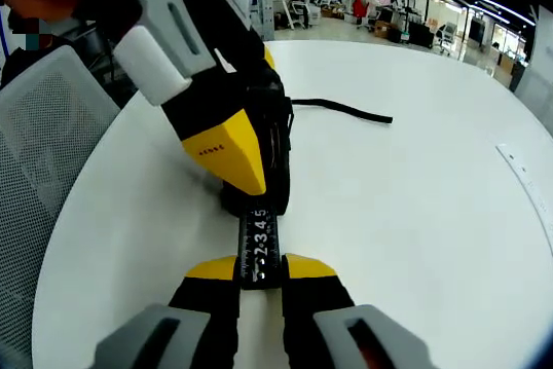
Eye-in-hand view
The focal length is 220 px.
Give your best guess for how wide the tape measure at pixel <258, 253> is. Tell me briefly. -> About 2.3 cm, judging by the image.
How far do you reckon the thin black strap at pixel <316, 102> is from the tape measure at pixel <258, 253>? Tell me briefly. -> roughly 19.5 cm
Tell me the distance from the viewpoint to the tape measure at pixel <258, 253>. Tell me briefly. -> 11.5 cm.
